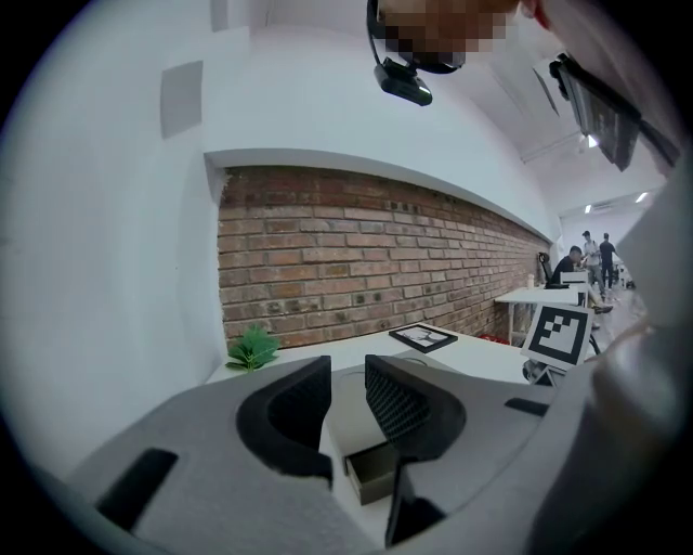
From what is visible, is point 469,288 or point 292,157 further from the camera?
point 469,288

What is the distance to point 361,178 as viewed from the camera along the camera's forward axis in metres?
0.674

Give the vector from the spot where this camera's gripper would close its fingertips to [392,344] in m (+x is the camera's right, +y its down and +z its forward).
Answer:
(0.146, 0.178, 0.412)

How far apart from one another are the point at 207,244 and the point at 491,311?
1663mm

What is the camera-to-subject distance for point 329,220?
0.619 m

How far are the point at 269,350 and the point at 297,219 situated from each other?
45.5 centimetres

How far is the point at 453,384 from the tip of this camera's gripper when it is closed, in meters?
0.066

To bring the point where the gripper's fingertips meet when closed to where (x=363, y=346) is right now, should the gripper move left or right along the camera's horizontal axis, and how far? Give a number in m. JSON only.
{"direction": "right", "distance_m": 0.047}

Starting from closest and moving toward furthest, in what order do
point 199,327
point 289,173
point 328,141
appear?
point 199,327, point 328,141, point 289,173

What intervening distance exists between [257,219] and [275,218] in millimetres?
67

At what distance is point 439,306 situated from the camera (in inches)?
30.79

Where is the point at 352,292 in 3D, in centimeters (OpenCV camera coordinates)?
(2.0, 6.1, 63.1)

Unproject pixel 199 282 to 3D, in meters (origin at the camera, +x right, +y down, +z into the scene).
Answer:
(-0.418, 0.017, 0.371)

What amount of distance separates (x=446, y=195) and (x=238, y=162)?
1.092m

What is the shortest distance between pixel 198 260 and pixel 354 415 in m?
0.531

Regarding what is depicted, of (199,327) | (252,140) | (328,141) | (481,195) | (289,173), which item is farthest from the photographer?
(481,195)

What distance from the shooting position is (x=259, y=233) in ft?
1.736

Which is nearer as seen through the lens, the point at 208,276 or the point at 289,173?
the point at 208,276

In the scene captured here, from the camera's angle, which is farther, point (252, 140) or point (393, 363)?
point (252, 140)

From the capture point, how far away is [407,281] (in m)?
0.722

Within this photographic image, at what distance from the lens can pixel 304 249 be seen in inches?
22.84

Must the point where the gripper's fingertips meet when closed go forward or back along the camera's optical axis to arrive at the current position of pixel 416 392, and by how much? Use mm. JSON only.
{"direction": "back", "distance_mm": 55}

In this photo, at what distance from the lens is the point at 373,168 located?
1.921 ft

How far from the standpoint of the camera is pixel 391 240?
0.706m

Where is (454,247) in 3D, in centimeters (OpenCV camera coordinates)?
(62.8, -16.9, 85.3)

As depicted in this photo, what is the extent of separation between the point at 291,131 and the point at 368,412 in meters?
0.746

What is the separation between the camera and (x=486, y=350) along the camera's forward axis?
0.356 metres
